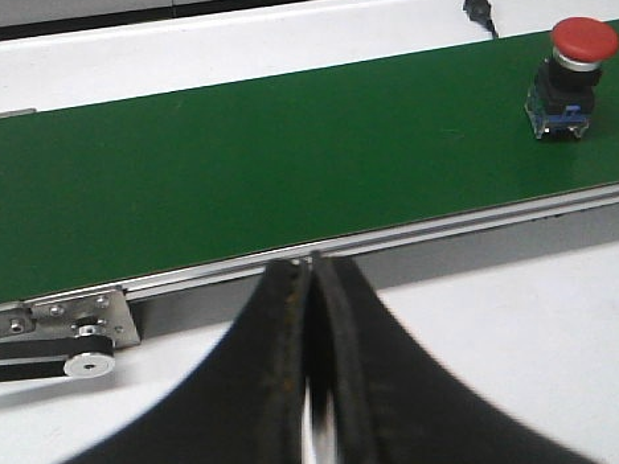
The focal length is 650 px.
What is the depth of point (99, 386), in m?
0.393
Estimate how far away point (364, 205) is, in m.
0.394
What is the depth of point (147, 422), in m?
0.066
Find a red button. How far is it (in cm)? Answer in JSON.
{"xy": [583, 38], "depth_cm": 37.4}
